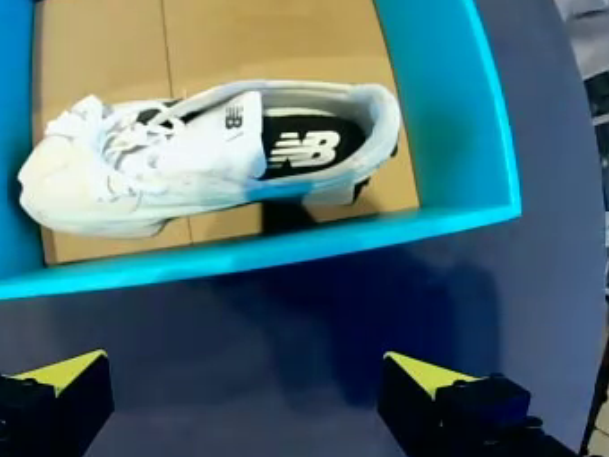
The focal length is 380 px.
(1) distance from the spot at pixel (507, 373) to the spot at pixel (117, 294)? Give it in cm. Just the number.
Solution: 43
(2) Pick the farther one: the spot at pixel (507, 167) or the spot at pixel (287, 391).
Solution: spot at pixel (287, 391)
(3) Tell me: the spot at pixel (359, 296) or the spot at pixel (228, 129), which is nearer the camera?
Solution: spot at pixel (228, 129)
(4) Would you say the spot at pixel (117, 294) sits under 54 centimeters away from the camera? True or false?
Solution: true
